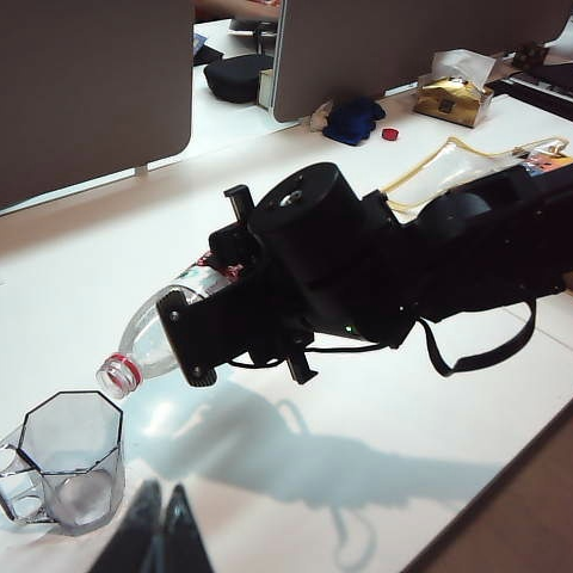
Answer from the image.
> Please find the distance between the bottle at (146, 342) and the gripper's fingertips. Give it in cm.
33.0 centimetres.
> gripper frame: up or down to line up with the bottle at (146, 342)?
Down.
